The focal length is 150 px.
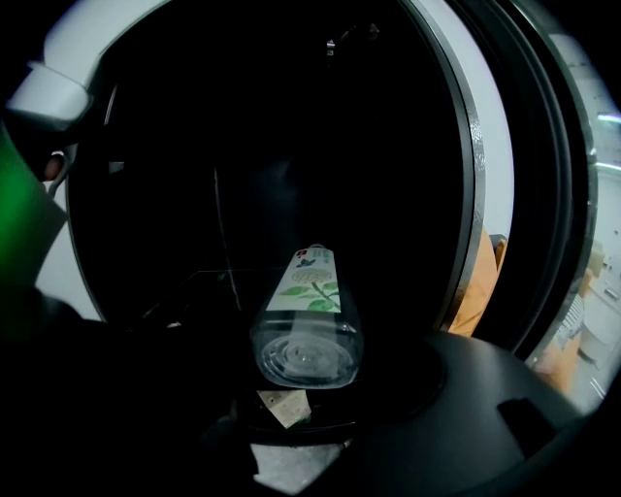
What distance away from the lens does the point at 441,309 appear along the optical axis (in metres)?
0.085
